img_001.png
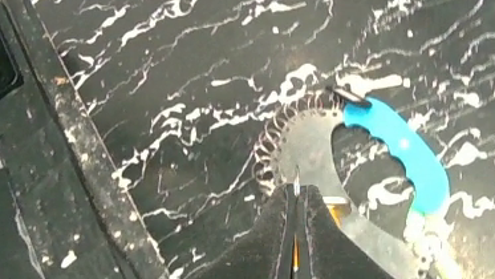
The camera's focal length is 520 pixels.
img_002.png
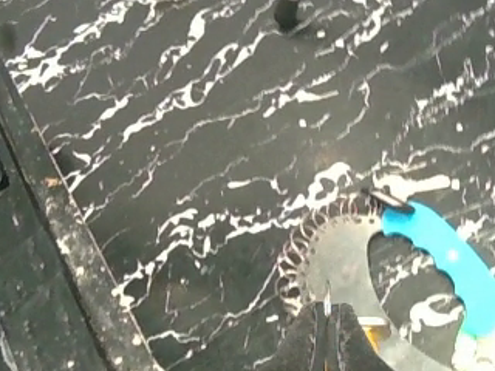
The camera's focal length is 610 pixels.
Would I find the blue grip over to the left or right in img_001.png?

Right

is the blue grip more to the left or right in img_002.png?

Right

